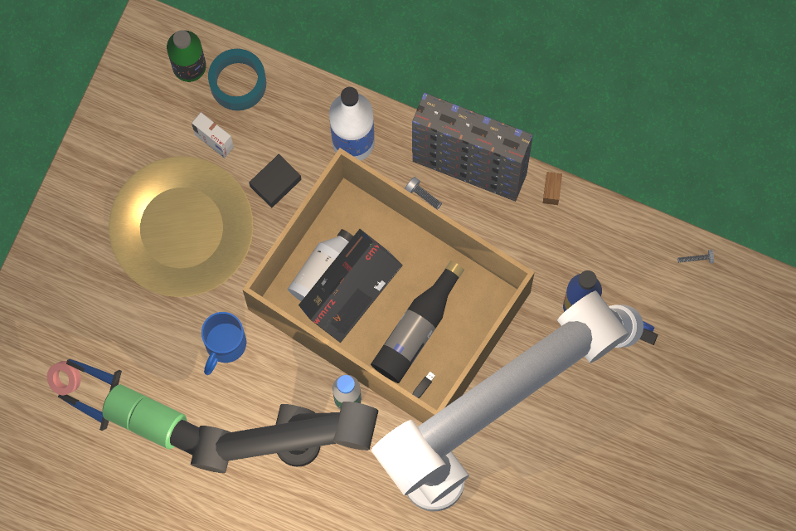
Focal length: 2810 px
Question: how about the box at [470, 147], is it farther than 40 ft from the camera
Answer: no

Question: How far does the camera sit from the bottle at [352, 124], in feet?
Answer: 15.8

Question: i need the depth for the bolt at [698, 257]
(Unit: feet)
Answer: 16.3

